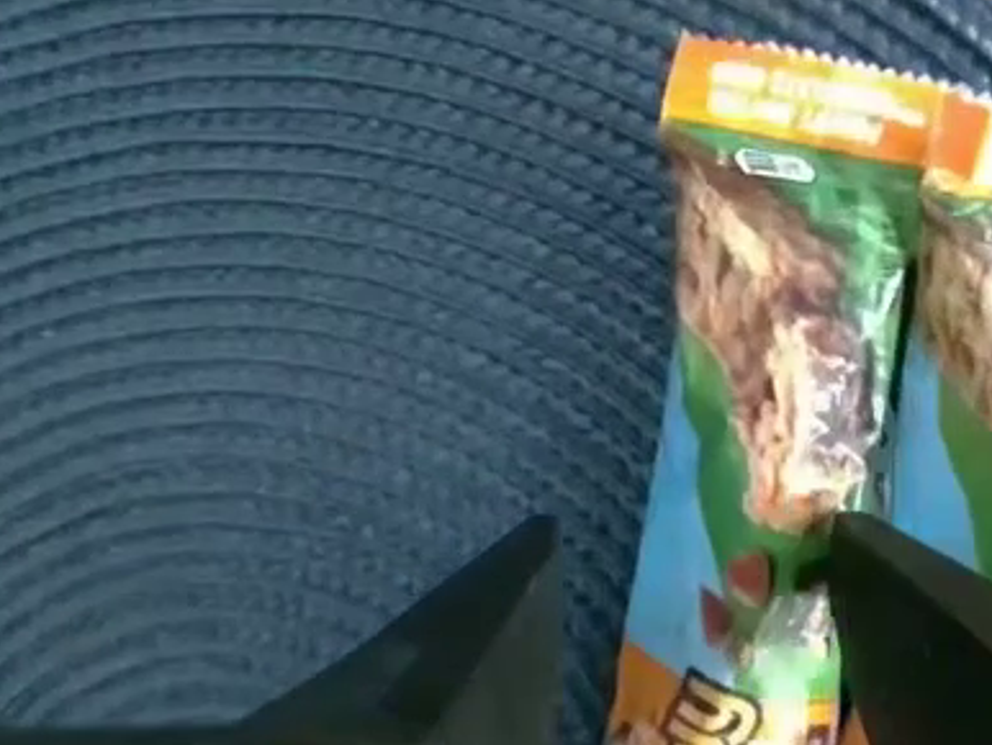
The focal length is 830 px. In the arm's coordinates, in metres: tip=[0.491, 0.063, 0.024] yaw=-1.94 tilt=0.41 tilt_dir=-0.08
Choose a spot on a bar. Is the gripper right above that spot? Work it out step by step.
Bar: pixel (772, 455)
Spot straight below the gripper: (699, 542)
Gap right in the image ~ 0.009 m
Gap up in the image ~ 0.012 m
Image right, in the arm's axes = (cos(yaw), sin(yaw)) = (cos(-1.94), sin(-1.94)) = (-0.361, -0.933)
Image up, in the arm's axes = (-sin(yaw), cos(yaw)) = (0.933, -0.361)
Move = gap right * image right + gap up * image up = 0.009 * (-0.361, -0.933) + 0.012 * (0.933, -0.361) = (0.008, -0.013) m
Target = tip + move = (0.491, 0.063) + (0.008, -0.013) = (0.499, 0.050) m
Distance to move = sqrt(0.008**2 + (-0.013)**2) = 0.015 m
Lined up (within 0.02 m)? 0.015 < 0.02, so yes
